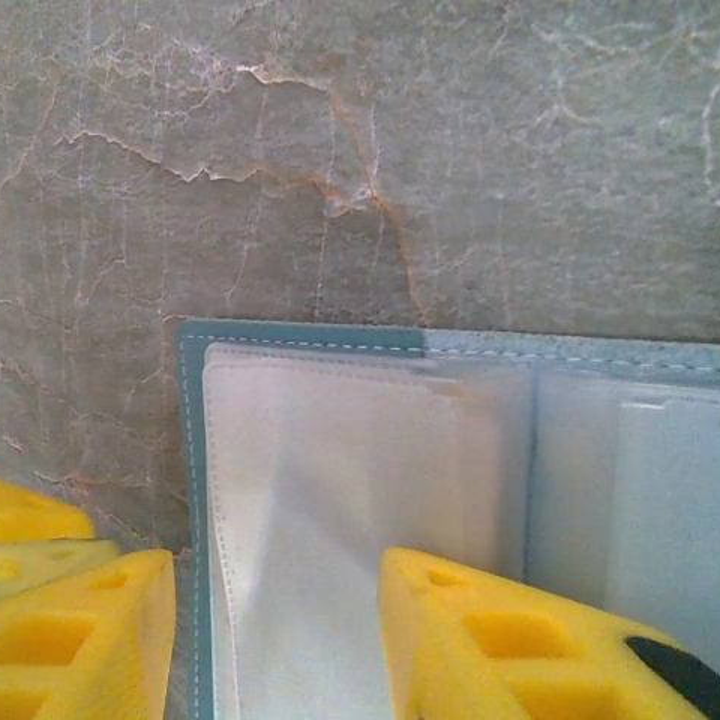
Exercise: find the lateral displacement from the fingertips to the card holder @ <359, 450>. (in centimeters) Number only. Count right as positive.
1.4
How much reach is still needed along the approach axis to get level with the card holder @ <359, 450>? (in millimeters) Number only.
16
